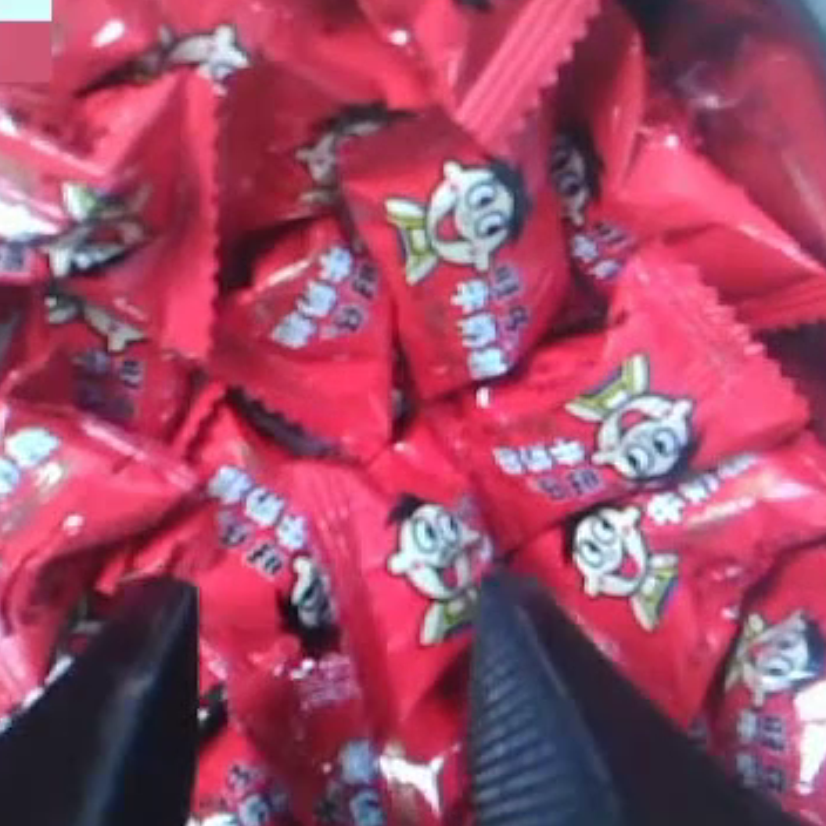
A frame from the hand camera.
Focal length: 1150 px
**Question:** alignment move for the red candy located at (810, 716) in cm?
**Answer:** right: 5.3 cm; down: 1.3 cm

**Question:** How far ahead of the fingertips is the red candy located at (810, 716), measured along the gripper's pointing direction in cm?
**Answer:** 0.6 cm

